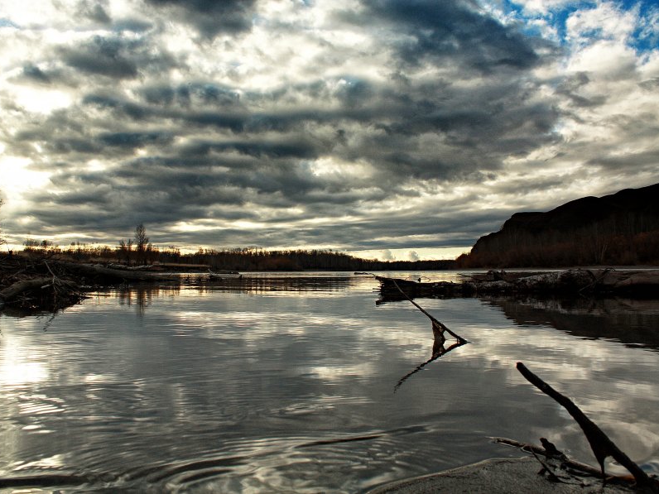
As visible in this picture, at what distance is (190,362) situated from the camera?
5.81 metres

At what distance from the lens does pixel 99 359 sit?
584 centimetres

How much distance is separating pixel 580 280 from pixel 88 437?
70.1ft

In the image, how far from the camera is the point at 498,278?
23907 millimetres

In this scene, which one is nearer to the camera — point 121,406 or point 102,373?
point 121,406

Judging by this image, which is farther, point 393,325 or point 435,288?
point 435,288

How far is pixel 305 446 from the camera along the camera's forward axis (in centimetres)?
296

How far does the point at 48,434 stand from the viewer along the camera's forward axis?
313 centimetres

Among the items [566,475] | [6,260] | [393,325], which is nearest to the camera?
[566,475]

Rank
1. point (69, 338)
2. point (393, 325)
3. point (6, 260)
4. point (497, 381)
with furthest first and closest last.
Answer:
point (6, 260) > point (393, 325) > point (69, 338) > point (497, 381)

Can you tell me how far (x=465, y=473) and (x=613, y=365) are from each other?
424 cm

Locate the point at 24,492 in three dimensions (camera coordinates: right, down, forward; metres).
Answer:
(-1.55, 1.25, 2.30)

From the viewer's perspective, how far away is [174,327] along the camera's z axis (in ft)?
30.9

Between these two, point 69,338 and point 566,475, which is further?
point 69,338

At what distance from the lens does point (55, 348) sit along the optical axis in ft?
21.5

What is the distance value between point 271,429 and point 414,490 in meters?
1.25

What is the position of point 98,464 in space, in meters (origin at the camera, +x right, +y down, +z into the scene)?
(-1.34, 1.26, 2.64)

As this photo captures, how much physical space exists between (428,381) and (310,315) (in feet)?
24.7

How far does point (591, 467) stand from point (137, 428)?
290 cm

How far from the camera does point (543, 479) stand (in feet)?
8.23

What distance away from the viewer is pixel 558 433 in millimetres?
3357

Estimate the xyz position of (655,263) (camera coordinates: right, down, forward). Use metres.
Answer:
(49.70, 2.56, 71.74)

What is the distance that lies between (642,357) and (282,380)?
16.3 ft
